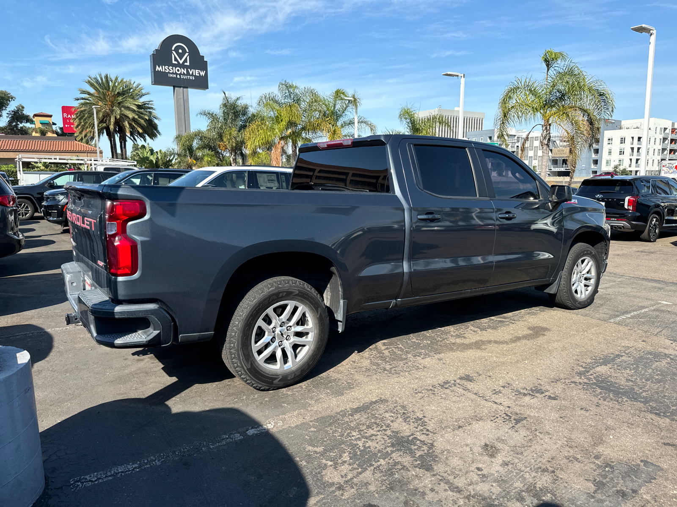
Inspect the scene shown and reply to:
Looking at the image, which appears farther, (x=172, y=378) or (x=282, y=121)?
(x=282, y=121)

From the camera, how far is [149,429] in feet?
10.7

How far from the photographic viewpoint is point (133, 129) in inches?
1654

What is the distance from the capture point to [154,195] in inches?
125

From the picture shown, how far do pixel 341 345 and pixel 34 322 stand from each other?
3500mm

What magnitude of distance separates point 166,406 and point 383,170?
255 cm

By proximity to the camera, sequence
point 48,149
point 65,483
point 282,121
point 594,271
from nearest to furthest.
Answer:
point 65,483, point 594,271, point 282,121, point 48,149

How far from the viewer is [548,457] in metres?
2.94

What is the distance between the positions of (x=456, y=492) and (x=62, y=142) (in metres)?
64.1

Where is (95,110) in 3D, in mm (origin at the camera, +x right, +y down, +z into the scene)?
(-18649, -11021, 39281)

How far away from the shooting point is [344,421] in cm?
337

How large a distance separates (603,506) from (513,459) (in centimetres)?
51

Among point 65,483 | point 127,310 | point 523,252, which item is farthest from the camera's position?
point 523,252

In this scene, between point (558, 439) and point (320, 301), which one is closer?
point (558, 439)

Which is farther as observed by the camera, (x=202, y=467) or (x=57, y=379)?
(x=57, y=379)

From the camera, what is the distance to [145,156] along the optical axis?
3869cm

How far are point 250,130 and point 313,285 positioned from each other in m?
22.1

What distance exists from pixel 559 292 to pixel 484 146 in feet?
6.74

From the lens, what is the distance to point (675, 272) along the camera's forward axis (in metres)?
8.87

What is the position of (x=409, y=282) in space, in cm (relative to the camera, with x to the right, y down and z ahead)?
(60, 24, 436)

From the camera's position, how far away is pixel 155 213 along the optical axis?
3168 millimetres

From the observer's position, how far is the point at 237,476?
9.04 ft

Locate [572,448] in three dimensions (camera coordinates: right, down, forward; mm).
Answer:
(1384, 1159, 3031)
